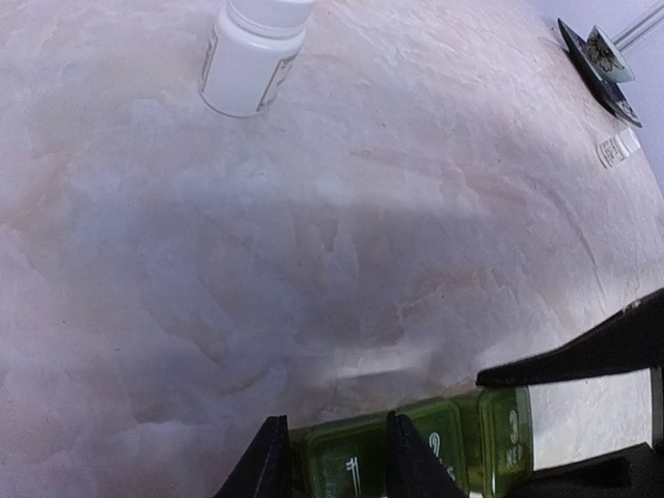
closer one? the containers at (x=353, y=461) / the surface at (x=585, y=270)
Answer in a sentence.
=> The containers at (x=353, y=461) are in front.
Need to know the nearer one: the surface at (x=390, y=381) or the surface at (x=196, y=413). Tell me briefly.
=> Closer: the surface at (x=196, y=413)
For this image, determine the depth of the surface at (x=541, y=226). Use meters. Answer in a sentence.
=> The camera is 0.213 meters from the surface at (x=541, y=226).
